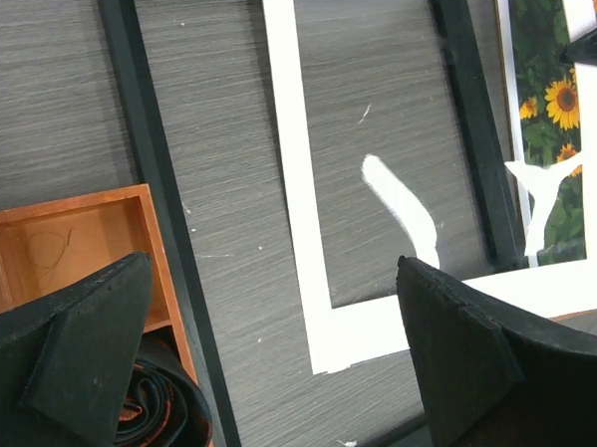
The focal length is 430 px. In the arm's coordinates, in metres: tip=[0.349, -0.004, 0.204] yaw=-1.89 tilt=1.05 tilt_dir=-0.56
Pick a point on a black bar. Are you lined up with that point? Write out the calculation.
Black bar: at (117, 6)
Spot straight below the gripper: (183, 265)
Offset right in the picture ≈ -0.055 m
Offset up in the picture ≈ 0.184 m
Picture right, in the arm's axes = (cos(yaw), sin(yaw)) = (cos(-1.89), sin(-1.89)) = (-0.314, -0.949)
Picture up, in the arm's axes = (-sin(yaw), cos(yaw)) = (0.949, -0.314)
Move = offset right · picture right + offset up · picture up = -0.055 · (-0.314, -0.949) + 0.184 · (0.949, -0.314) = (0.192, -0.006) m
New position = tip + move = (0.349, -0.004) + (0.192, -0.006) = (0.541, -0.010) m
Length of the move = √(0.192² + (-0.006)²) = 0.192 m
Lined up (within 0.02 m)? 0.192 ≥ 0.02, so no
